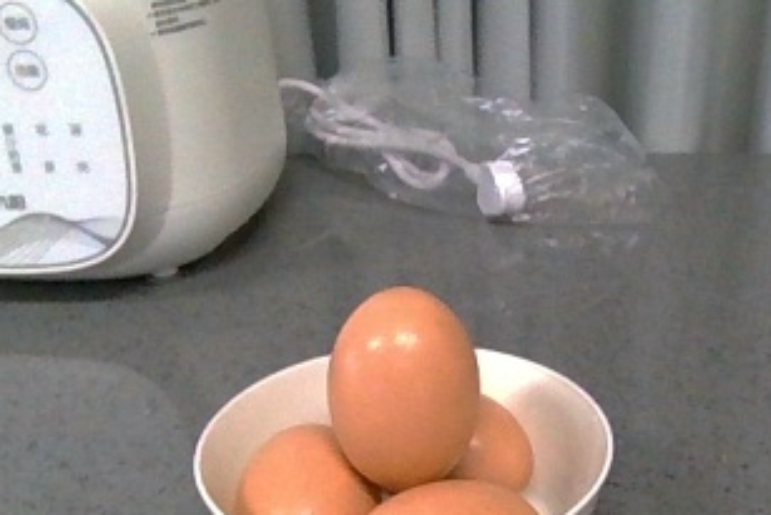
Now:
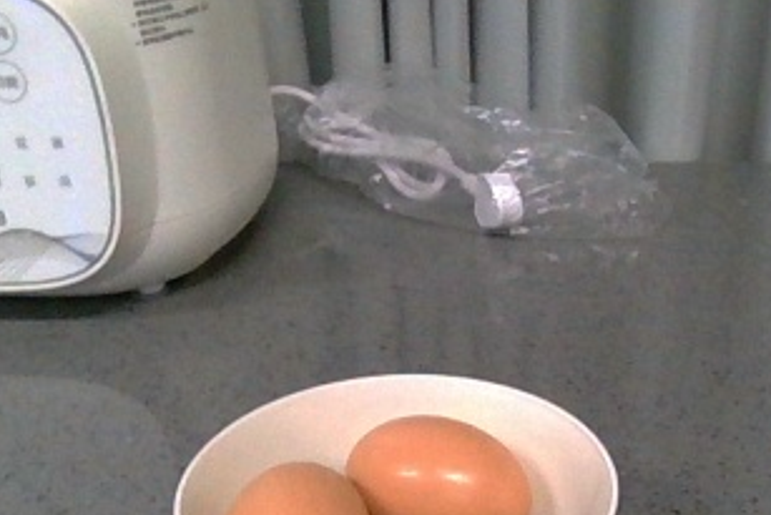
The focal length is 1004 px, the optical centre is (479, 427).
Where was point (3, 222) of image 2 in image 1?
[23, 206]
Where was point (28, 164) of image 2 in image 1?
[48, 150]
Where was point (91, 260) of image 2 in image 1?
[108, 243]
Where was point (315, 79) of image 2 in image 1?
[321, 72]
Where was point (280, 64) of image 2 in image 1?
[287, 57]
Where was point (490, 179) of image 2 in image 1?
[493, 168]
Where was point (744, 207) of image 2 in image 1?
[741, 195]
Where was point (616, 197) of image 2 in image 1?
[615, 184]
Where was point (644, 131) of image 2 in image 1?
[642, 124]
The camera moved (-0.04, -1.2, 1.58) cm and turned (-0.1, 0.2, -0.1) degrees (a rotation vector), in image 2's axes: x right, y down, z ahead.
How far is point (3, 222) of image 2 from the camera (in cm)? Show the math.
Same point in image 1: (23, 206)
Lens distortion: small
Without the rotation = (23, 206) rotated by (0.1, -0.2, 0.1) degrees = (19, 203)
Shift in y = 203 - 222 = -19 px
Pixels from centre = 203 - 427 = -224 px
Depth = (focal length * move down - pixels from centre * move ahead) / shift = (1004 * (-1.2) - (-224) * 1.58) / (-19) = (-1204.8 - (-353.92)) / (-19) = -850.88 / (-19) = 44.8 cm
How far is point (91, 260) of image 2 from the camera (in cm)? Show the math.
Same point in image 1: (108, 243)
Lens distortion: small
Without the rotation = (108, 243) rotated by (0.1, -0.2, 0.1) degrees = (104, 240)
Shift in y = 240 - 260 = -20 px
Pixels from centre = 240 - 427 = -187 px
Depth = (focal length * move down - pixels from centre * move ahead) / shift = (1004 * (-1.2) - (-187) * 1.58) / (-20) = (-1204.8 - (-295.46)) / (-20) = -909.34 / (-20) = 45.5 cm
